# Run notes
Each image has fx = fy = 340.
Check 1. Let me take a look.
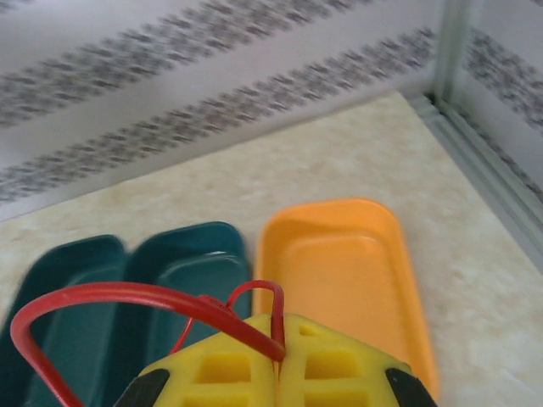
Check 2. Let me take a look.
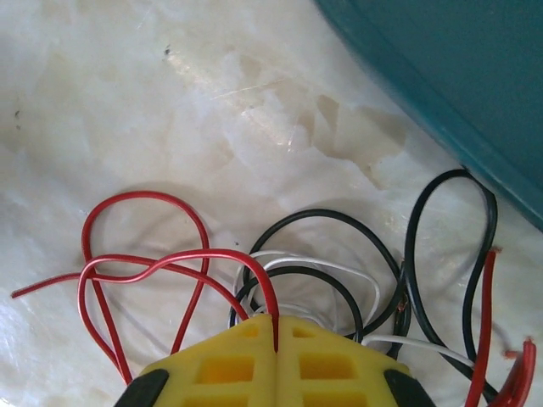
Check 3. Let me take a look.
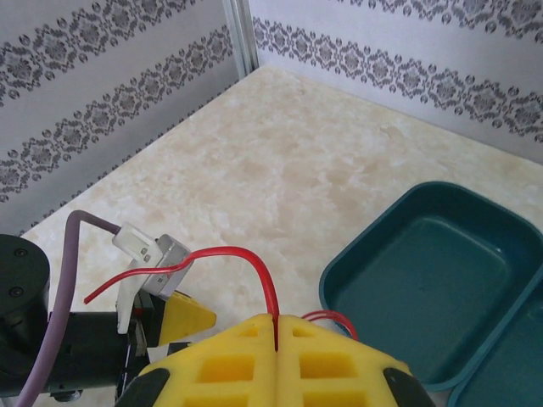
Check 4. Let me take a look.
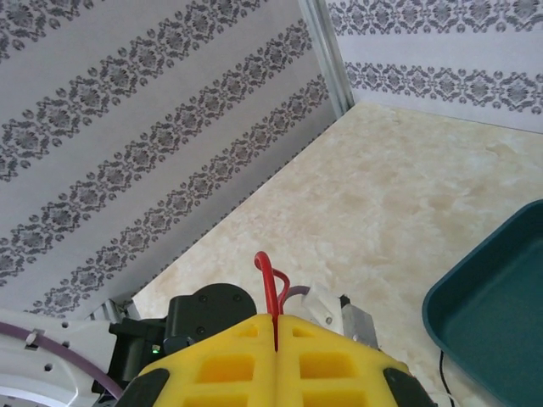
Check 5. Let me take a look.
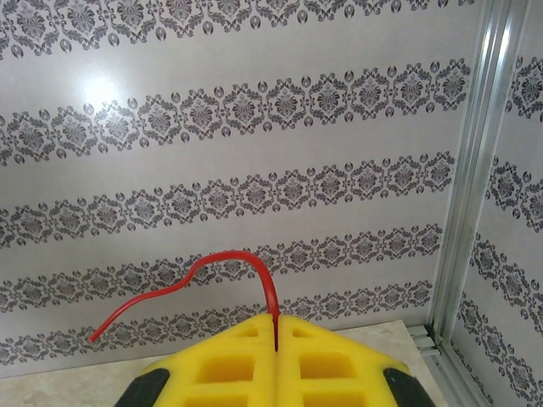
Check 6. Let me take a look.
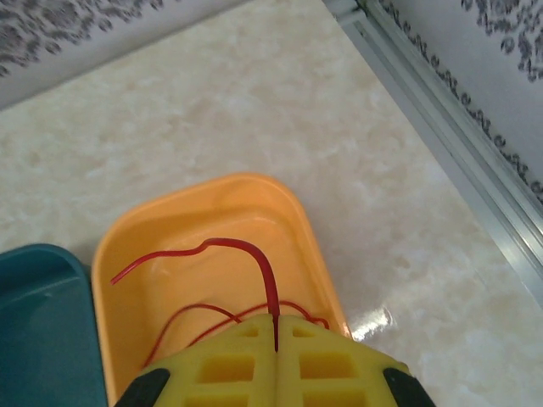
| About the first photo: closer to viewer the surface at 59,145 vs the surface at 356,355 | The surface at 356,355. |
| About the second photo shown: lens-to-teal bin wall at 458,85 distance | 125 mm. |
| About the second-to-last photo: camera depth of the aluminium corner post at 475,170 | 507 mm. |
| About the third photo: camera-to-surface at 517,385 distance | 339 mm. |
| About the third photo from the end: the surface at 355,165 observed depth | 680 mm. |
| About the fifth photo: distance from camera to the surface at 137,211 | 529 mm. |
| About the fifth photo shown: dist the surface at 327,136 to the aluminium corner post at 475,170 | 234 mm. |
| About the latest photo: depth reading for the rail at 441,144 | 342 mm. |
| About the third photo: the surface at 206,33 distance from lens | 700 mm. |
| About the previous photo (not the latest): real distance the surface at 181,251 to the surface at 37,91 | 308 mm. |
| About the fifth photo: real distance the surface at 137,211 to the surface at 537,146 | 560 mm. |
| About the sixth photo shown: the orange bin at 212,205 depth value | 282 mm. |
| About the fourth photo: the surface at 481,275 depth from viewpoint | 411 mm. |
